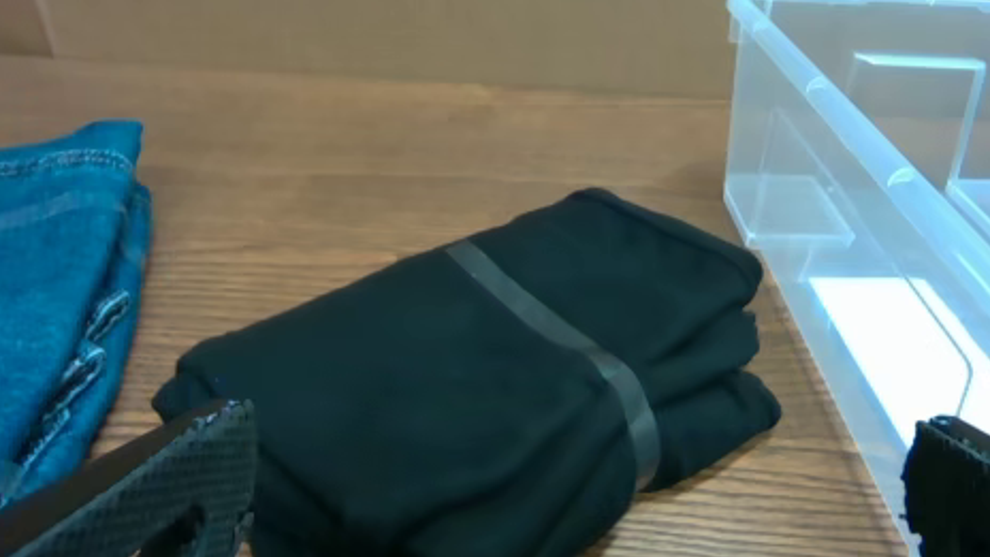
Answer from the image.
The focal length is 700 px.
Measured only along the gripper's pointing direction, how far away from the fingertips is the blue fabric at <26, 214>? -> 9 in
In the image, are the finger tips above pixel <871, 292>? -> no
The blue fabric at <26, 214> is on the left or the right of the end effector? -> left
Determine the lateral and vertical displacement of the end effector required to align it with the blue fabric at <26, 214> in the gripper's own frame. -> left by 10 in, down by 3 in
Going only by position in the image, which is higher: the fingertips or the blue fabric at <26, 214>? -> the blue fabric at <26, 214>
